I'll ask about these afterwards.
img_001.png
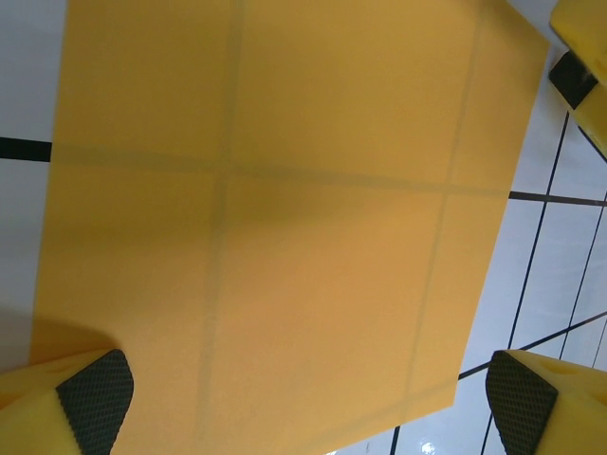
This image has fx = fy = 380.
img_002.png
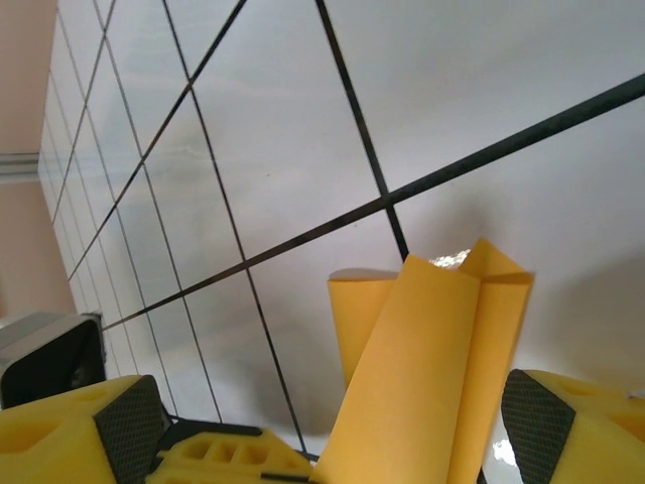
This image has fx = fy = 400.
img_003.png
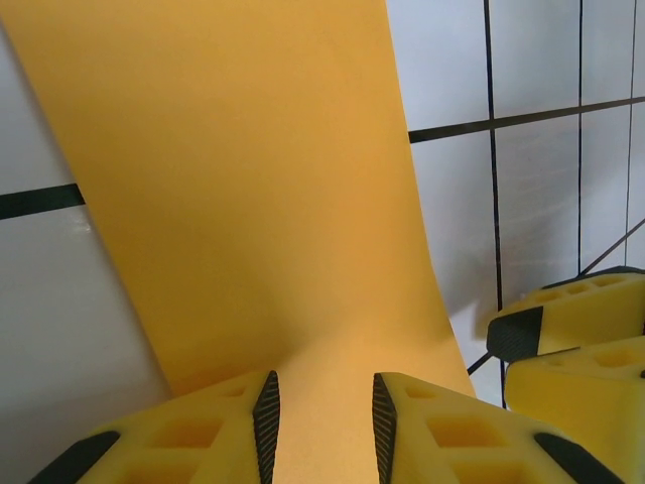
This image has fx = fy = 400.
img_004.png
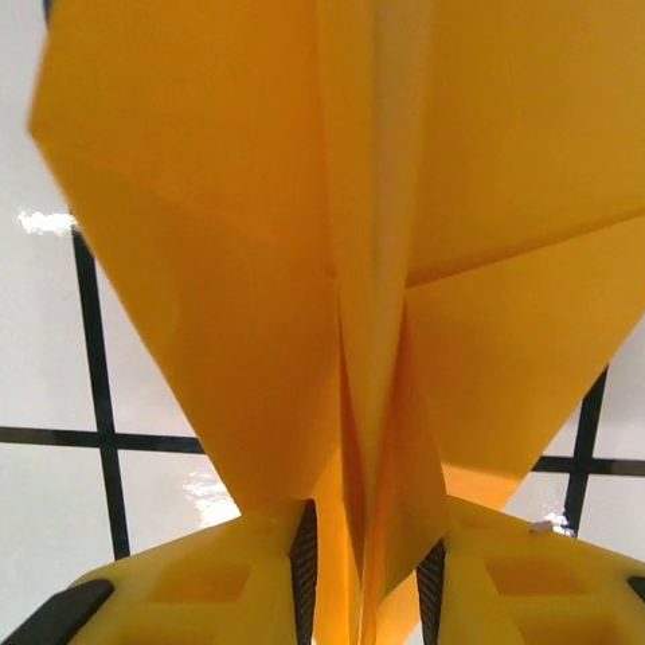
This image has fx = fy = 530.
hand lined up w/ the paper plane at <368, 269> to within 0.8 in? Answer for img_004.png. no
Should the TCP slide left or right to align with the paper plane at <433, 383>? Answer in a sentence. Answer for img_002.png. I'm going with right.
